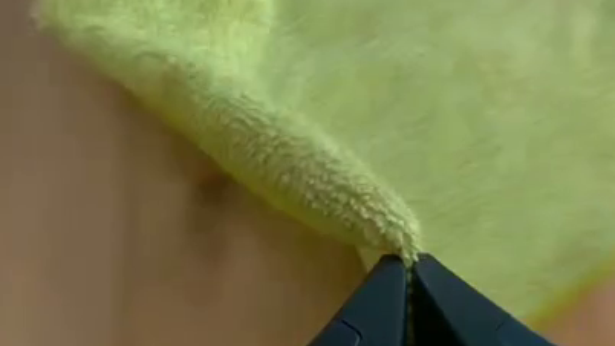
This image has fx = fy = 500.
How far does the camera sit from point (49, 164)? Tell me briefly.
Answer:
Point (49, 164) has a depth from the camera of 0.192 m.
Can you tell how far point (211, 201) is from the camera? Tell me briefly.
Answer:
Point (211, 201) lies at roughly 0.189 m from the camera.
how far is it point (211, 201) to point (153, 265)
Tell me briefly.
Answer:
Point (211, 201) and point (153, 265) sit about 0.030 m from each other.
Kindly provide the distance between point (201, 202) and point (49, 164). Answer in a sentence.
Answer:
In the real scene, point (201, 202) and point (49, 164) are separated by 0.057 m, point to point.
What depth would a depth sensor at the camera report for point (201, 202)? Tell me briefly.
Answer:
The distance from the camera to point (201, 202) is 0.189 m.
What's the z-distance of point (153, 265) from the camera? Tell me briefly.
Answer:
The scene depth at point (153, 265) is 0.182 m.
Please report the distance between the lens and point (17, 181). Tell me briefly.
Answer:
Point (17, 181) is at a depth of 0.190 m.
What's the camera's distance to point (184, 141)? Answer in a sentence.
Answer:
From the viewpoint of this photo, point (184, 141) is 0.196 m away.
